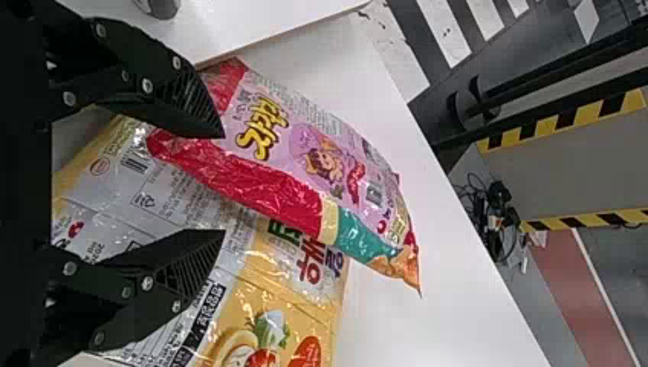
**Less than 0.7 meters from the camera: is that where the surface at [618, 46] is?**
no

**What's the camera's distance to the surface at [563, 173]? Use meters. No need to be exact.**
1.90 meters

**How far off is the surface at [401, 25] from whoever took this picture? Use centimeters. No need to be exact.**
187 centimeters

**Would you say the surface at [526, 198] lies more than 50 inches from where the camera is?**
yes

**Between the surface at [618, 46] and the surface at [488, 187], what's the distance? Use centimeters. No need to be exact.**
93 centimeters

